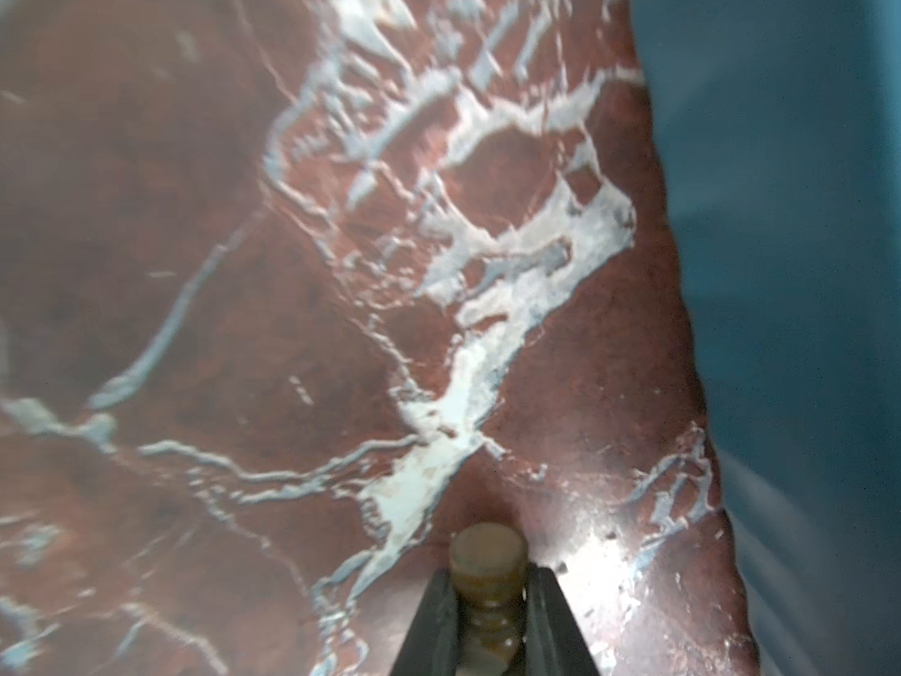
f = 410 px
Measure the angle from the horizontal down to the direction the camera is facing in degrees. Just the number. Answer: 84
